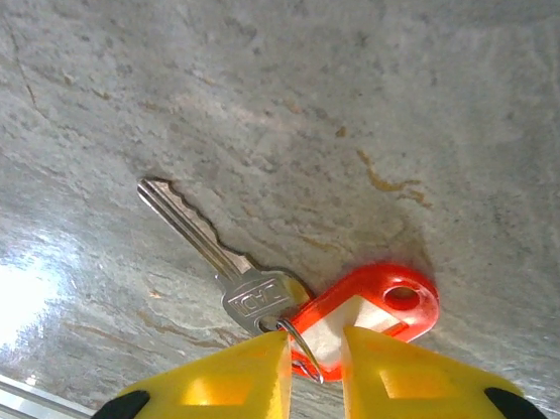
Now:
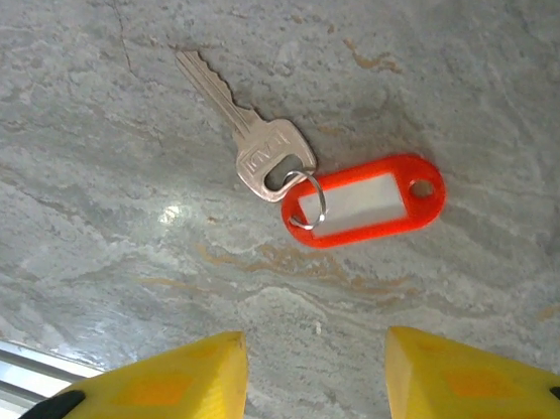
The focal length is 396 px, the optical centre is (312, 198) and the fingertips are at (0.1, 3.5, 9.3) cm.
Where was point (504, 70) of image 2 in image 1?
out of view
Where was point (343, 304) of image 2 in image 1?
[308, 395]
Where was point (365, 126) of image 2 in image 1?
[367, 251]
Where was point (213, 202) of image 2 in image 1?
[158, 278]
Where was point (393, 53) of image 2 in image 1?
[424, 183]
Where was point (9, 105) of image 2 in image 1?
out of view
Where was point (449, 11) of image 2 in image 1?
[519, 155]
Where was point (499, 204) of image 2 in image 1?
[511, 358]
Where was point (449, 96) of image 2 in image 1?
[486, 247]
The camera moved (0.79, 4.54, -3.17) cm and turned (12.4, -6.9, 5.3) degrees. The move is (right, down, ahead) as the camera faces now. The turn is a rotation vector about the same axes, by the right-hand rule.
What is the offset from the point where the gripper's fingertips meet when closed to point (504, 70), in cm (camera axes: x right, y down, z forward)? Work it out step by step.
In image 1: out of view, so can't triangulate
Estimated depth: about 9.0 cm
Right of the camera = (x - centre x) * depth / focal length = (504 - 312) * 9.0 / 396 = 4.4 cm
Down from the camera = (y - centre y) * depth / focal length = (70 - 198) * 9.0 / 396 = -2.9 cm
From the fingertips = (right, down, depth) - fingertips = (4.4, -2.9, 9.0) - (0.1, 3.5, 9.3) = (4.3, -6.4, -0.3) cm
Between the fingers? no
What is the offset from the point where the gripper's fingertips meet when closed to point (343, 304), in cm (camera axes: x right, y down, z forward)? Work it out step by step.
In image 1: (308, 395)
Lens distortion: small
Corrected for the turn = (308, 395) rotated by (-12.4, 6.9, -5.3) degrees = (385, 517)
Parallax in y = 517 - 304 = 213 px
Pixels from centre = 517 - 198 = 319 px
Depth = (focal length * move down - pixels from centre * move ahead) / parallax = (396 * 4.54 - 319 * (-3.17)) / 213 = (1797.84 - (-1011.23)) / 213 = 2809.07 / 213 = 13.2 cm
Right of the camera = (x - centre x) * depth / focal length = (343 - 312) * 13.2 / 396 = 1.0 cm
Down from the camera = (y - centre y) * depth / focal length = (304 - 198) * 13.2 / 396 = 3.5 cm
From the fingertips = (right, down, depth) - fingertips = (1.0, 3.5, 13.2) - (0.1, 3.5, 9.3) = (0.9, 0.0, 3.9) cm
Between the fingers? no
